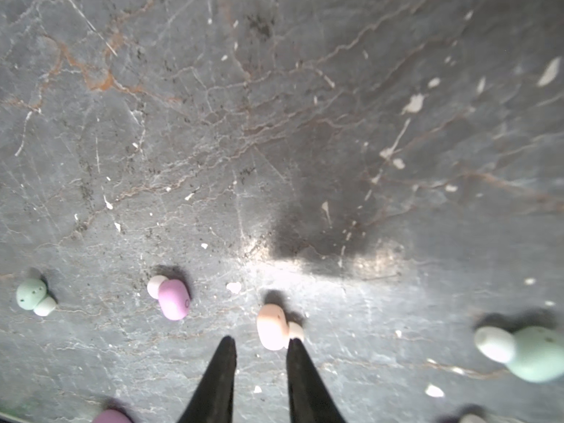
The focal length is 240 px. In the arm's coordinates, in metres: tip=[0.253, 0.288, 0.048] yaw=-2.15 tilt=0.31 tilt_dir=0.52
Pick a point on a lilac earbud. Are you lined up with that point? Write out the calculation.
Lilac earbud: at (174, 298)
Where the gripper would land: (279, 289)
Offset right in the image ≈ -0.054 m
Offset up in the image ≈ -0.007 m
Image right, in the arm's axes = (cos(yaw), sin(yaw)) = (cos(-2.15), sin(-2.15)) = (-0.547, -0.837)
Image up, in the arm's axes = (-sin(yaw), cos(yaw)) = (0.837, -0.547)
Move = offset right · image right + offset up · image up = -0.054 · (-0.547, -0.837) + (-0.007) · (0.837, -0.547) = (0.024, 0.049) m
Goal = tip + move = (0.253, 0.288) + (0.024, 0.049) = (0.277, 0.337) m
Length of the move = √(0.024² + 0.049²) = 0.055 m
Lined up (within 0.02 m)? 0.055 ≥ 0.02, so no
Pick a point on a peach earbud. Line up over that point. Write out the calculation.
Peach earbud: at (271, 327)
Where the gripper would land: (279, 289)
Offset right in the image ≈ -0.001 m
Offset up in the image ≈ -0.014 m
Image right, in the arm's axes = (cos(yaw), sin(yaw)) = (cos(-2.15), sin(-2.15)) = (-0.547, -0.837)
Image up, in the arm's axes = (-sin(yaw), cos(yaw)) = (0.837, -0.547)
Move = offset right · image right + offset up · image up = -0.001 · (-0.547, -0.837) + (-0.014) · (0.837, -0.547) = (-0.011, 0.008) m
Goal = tip + move = (0.253, 0.288) + (-0.011, 0.008) = (0.242, 0.296) m
Length of the move = √((-0.011)² + 0.008²) = 0.014 m
Lined up before moving (within 0.02 m)? 0.014 < 0.02, so yes
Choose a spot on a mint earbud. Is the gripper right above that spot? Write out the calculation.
Mint earbud: at (31, 295)
Where the gripper would land: (279, 289)
Offset right in the image ≈ -0.170 m
Offset up in the image ≈ -0.027 m
Image right, in the arm's axes = (cos(yaw), sin(yaw)) = (cos(-2.15), sin(-2.15)) = (-0.547, -0.837)
Image up, in the arm's axes = (-sin(yaw), cos(yaw)) = (0.837, -0.547)
Move = offset right · image right + offset up · image up = -0.170 · (-0.547, -0.837) + (-0.027) · (0.837, -0.547) = (0.070, 0.157) m
Goal = tip + move = (0.253, 0.288) + (0.070, 0.157) = (0.323, 0.445) m
Length of the move = √(0.070² + 0.157²) = 0.172 m
Lined up (within 0.02 m)? 0.172 ≥ 0.02, so no
